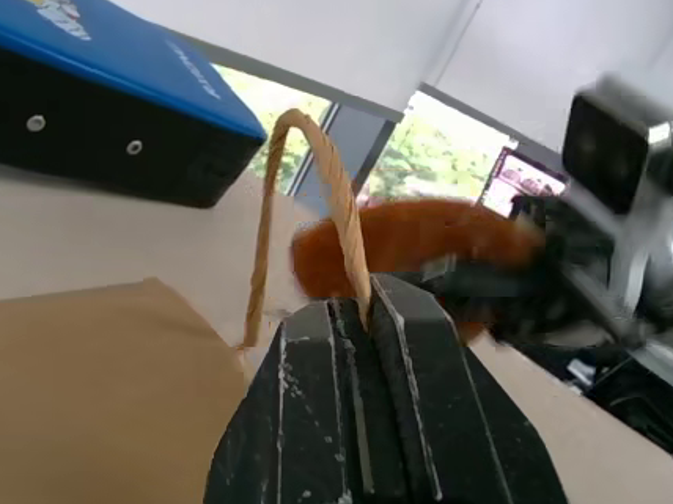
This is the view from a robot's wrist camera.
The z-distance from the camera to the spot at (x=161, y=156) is 522 millimetres.
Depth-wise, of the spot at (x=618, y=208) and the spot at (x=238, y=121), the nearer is the spot at (x=618, y=208).
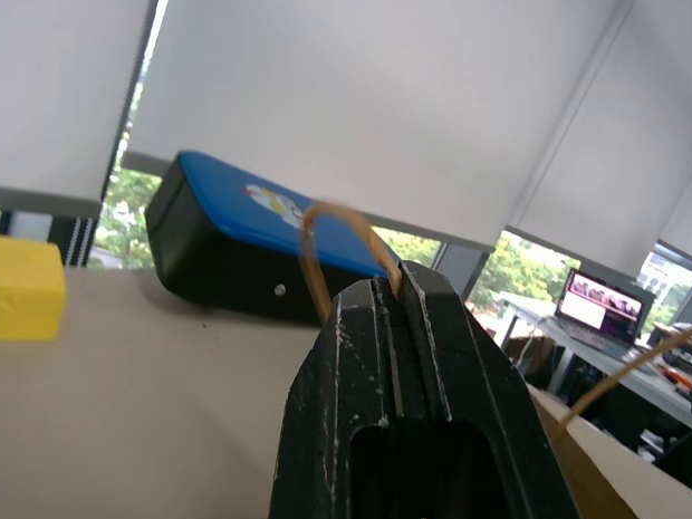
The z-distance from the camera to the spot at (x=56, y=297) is 348 millimetres.
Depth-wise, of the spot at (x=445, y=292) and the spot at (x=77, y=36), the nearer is the spot at (x=445, y=292).
